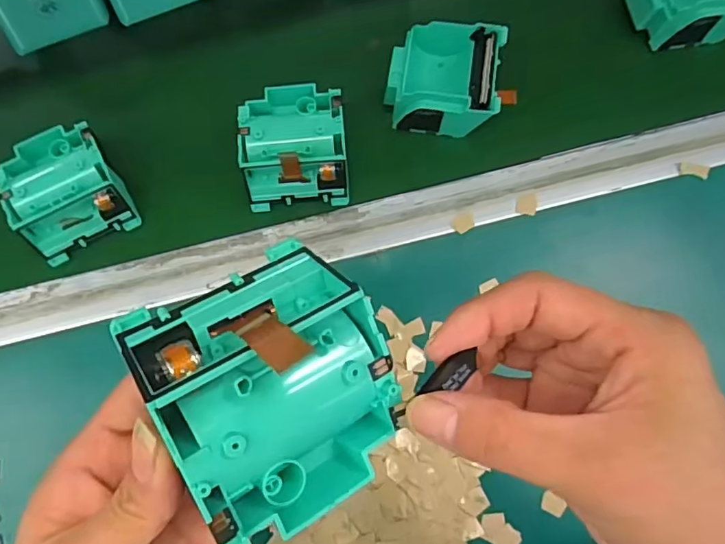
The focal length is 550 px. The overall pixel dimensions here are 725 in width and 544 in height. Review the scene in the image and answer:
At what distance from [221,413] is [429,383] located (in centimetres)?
6.7

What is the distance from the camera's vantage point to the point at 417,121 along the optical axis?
40.5cm

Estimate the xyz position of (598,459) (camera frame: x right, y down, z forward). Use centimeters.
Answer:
(6.7, 5.3, 16.0)

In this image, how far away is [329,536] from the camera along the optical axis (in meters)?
0.33

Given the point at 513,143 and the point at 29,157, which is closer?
the point at 29,157

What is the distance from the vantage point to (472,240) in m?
0.39

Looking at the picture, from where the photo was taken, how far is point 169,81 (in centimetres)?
43.4

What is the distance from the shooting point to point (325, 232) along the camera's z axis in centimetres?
38.9

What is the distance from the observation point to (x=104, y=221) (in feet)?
1.26

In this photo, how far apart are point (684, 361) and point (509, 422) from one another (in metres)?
0.05

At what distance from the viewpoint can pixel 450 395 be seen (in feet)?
0.58

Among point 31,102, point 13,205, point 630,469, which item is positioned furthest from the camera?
point 31,102

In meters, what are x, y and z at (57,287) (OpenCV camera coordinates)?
(-0.218, 0.011, 0.381)

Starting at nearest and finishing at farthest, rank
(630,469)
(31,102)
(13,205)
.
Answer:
(630,469), (13,205), (31,102)

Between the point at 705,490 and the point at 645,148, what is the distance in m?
0.31

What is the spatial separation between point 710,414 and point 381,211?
260 millimetres

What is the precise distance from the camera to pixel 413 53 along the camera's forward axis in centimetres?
40.2

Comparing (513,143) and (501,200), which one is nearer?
(501,200)

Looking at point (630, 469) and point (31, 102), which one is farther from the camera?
point (31, 102)

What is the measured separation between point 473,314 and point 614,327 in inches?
1.64

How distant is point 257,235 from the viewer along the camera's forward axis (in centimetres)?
39.2

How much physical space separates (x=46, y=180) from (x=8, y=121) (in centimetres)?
10.0

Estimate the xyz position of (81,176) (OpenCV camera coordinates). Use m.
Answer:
(-0.197, -0.067, 0.372)
